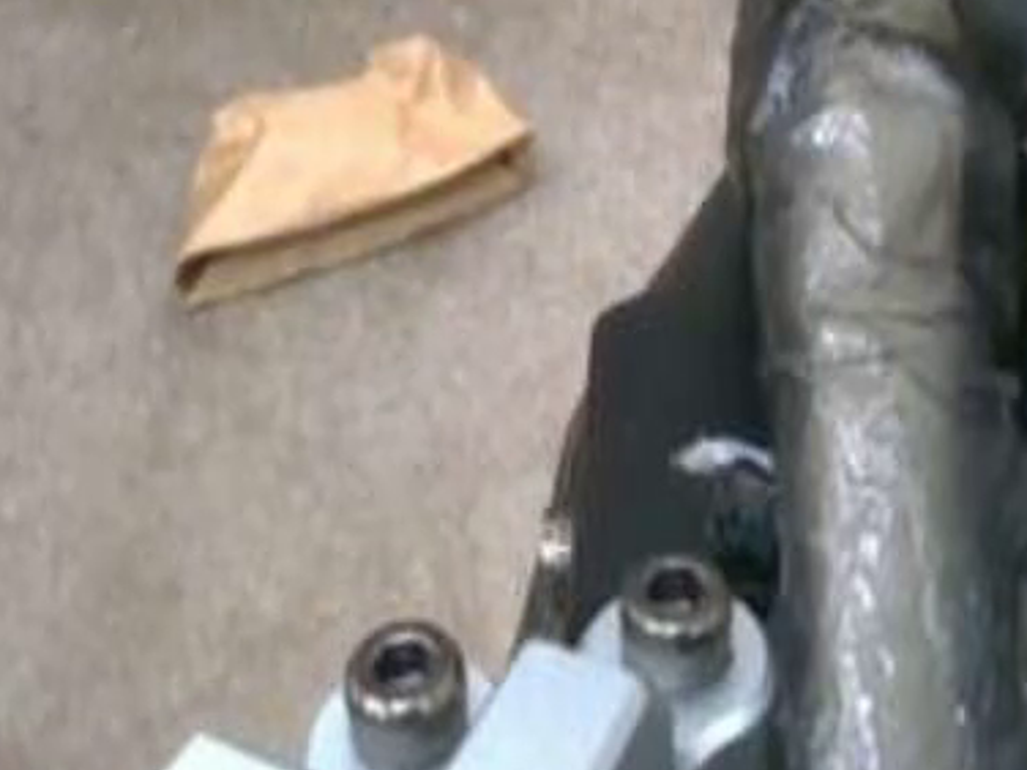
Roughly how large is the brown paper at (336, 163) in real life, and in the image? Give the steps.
Physical size: about 17.6 cm
Edges: (190, 215), (507, 104)
Size in the image = sqrt((507 - 190)^2 + (215 - 104)^2) = 336 px
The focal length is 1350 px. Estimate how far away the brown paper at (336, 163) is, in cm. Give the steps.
Depth = focal length * physical size / size in the image = 1350 * 17.6 / 336 = 70.7 cm
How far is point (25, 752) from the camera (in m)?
0.574
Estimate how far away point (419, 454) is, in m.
0.670
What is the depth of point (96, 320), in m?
0.716
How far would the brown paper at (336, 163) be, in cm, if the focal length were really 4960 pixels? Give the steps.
Depth = focal length * physical size / size in the image = 4960 * 17.6 / 336 = 259.8 cm
